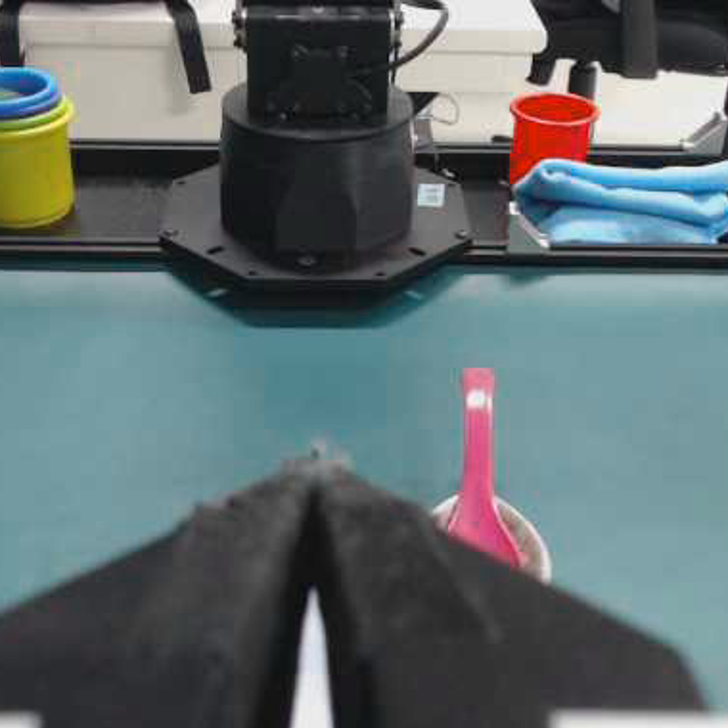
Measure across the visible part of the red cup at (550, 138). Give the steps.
Real size ≈ 5.6 cm
Endpoints: (512, 138), (591, 138)
Apparent size = 591 - 512 = 79 px
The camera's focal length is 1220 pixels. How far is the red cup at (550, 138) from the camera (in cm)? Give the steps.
Depth = focal length * real size / apparent size = 1220 * 5.6 / 79 = 86.5 cm
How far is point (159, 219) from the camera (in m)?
0.86
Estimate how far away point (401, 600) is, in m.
0.08
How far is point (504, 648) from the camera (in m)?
0.07
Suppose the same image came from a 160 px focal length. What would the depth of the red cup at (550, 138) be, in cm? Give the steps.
Depth = focal length * real size / apparent size = 160 * 5.6 / 79 = 11.3 cm
